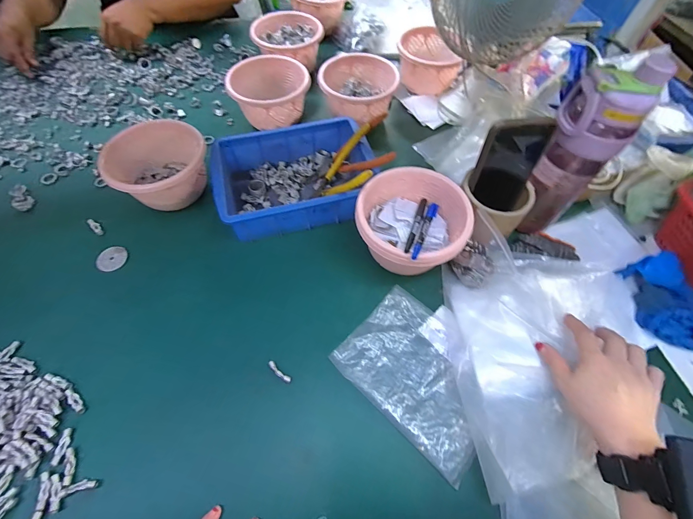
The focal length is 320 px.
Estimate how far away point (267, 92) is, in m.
0.57
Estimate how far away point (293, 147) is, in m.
0.49
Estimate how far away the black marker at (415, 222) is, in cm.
43.0
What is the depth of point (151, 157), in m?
0.46
